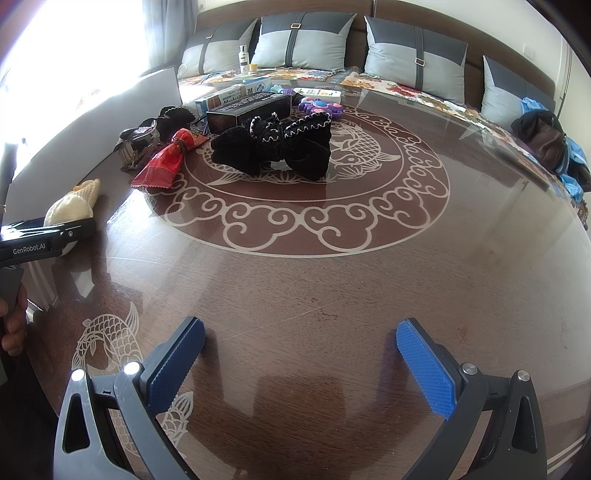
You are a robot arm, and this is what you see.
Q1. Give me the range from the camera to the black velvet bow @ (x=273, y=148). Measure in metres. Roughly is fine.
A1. 0.17 metres.

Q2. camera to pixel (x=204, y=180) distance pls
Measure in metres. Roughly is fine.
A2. 0.19 metres.

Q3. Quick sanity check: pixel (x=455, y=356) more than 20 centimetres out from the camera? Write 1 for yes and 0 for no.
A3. 0

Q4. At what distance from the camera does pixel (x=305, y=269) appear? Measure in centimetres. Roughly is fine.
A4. 14 centimetres.

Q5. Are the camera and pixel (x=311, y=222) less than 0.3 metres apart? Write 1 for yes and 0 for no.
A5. 1

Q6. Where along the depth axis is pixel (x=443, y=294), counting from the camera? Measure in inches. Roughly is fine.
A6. 5 inches.

